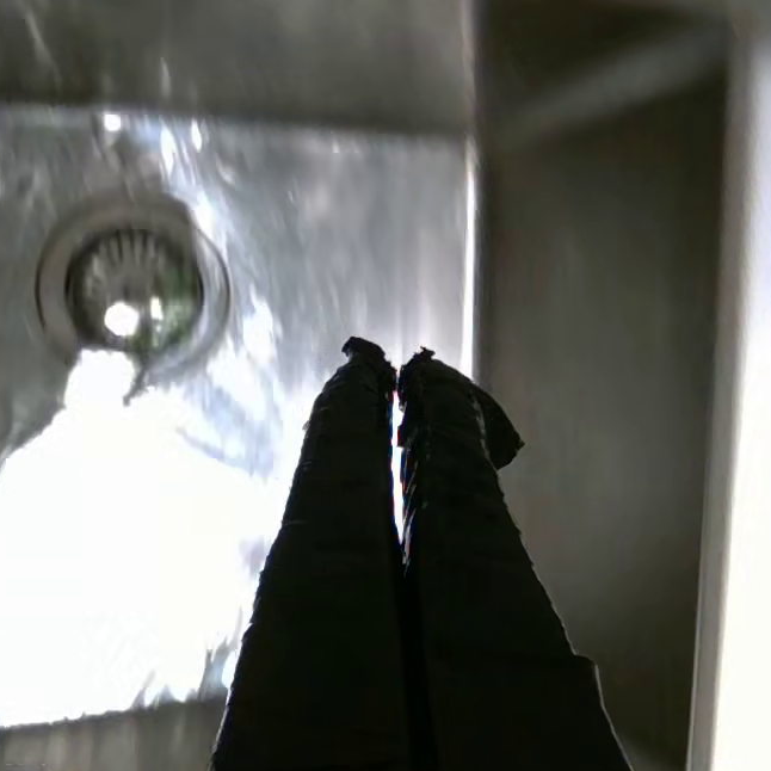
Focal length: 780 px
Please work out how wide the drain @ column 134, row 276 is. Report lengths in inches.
4.4 inches

